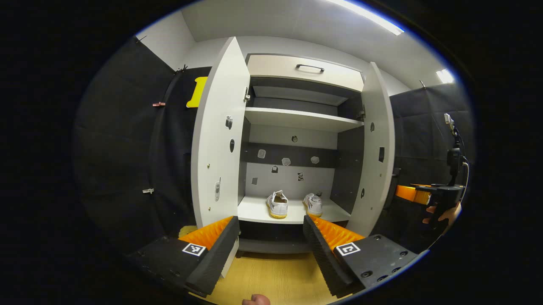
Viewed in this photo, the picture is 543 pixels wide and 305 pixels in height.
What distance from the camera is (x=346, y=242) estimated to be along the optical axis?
2.92 inches

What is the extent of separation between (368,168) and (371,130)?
15.4cm

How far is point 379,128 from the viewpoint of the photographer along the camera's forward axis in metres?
0.339

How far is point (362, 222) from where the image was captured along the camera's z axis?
34.4 centimetres

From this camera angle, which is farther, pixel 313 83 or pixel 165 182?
pixel 165 182

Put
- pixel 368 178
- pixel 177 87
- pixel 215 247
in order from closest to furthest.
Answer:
pixel 215 247, pixel 368 178, pixel 177 87

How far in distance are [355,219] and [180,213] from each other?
1.124 m

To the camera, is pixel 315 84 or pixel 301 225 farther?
pixel 301 225

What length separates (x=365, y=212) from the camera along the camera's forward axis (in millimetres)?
352

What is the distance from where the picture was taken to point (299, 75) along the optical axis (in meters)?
0.438

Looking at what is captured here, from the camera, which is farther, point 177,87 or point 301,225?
point 177,87

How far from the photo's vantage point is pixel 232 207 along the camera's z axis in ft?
1.298

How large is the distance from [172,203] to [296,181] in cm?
92.0

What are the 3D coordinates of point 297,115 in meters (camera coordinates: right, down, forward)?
(0.095, -0.162, 0.468)

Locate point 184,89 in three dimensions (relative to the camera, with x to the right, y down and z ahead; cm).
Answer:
(-67.1, -57.2, 77.6)

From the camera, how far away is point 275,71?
44.0 cm

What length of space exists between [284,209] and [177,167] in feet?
2.562

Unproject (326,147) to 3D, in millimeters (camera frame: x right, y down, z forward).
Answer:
(308, -41, 710)

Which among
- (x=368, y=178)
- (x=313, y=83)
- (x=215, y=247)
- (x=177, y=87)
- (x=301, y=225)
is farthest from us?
(x=177, y=87)

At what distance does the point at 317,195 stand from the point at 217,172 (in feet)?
2.050

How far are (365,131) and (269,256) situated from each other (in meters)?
0.805

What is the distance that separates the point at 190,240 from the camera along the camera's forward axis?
7.7 cm

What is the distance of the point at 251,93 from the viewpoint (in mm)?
571
